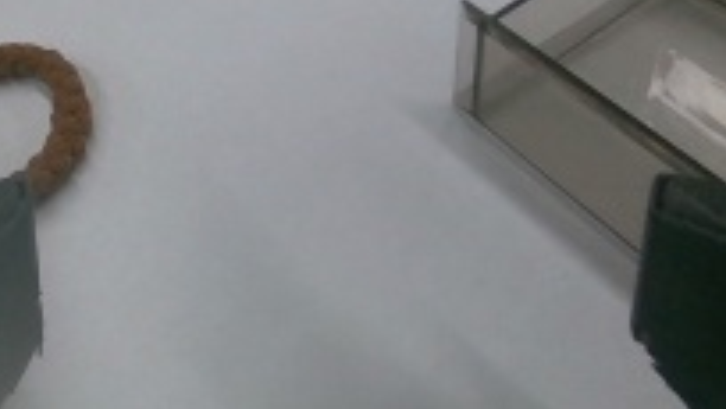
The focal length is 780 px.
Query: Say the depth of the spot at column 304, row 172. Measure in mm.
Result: It's 165 mm away.
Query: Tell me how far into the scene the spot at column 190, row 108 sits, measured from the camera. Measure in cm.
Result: About 17.6 cm.
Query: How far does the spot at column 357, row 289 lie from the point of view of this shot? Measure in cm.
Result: 14.9 cm or so.
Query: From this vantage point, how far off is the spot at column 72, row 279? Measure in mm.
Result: Roughly 151 mm.
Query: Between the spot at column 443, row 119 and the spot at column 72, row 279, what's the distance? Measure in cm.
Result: roughly 8.5 cm
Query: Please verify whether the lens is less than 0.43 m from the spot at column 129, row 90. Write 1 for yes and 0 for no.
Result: 1
